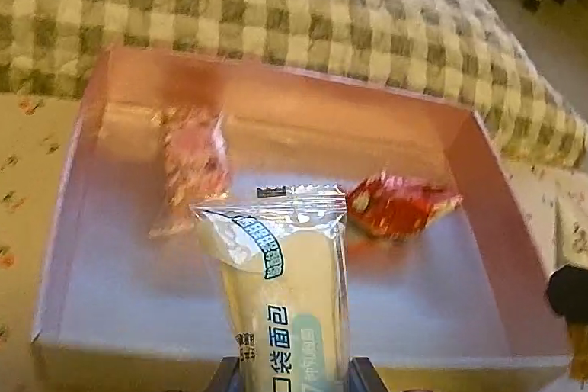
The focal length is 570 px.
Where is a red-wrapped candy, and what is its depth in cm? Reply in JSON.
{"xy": [399, 203], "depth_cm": 27.9}
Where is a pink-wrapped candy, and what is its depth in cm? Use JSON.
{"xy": [190, 165], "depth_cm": 25.8}
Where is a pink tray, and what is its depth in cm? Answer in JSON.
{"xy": [485, 217], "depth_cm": 31.1}
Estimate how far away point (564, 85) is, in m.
1.23
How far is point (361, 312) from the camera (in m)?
0.27
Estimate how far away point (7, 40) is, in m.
0.28
